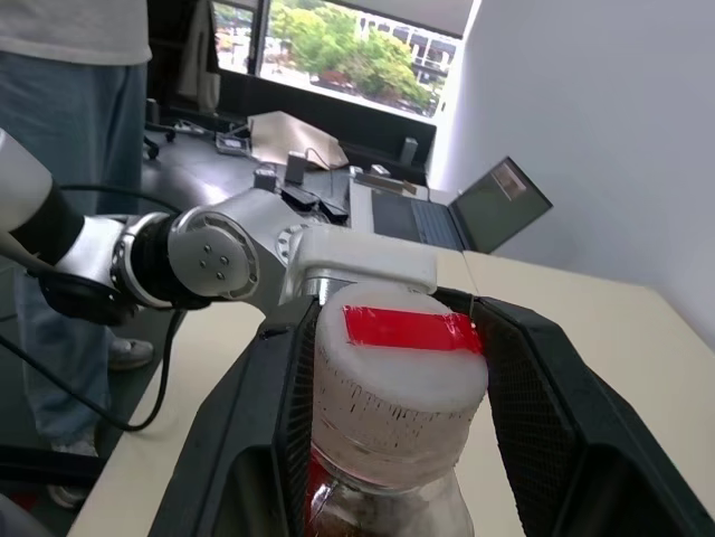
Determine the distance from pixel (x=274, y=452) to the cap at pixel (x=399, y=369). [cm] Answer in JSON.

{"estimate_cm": 3.1}

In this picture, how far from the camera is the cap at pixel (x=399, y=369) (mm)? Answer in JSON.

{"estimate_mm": 84}

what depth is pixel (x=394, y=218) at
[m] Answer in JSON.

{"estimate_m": 0.946}

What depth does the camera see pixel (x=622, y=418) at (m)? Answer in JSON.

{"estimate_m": 0.064}

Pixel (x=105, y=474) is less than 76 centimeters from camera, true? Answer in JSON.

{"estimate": true}

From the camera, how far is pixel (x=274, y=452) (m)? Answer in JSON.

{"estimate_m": 0.061}

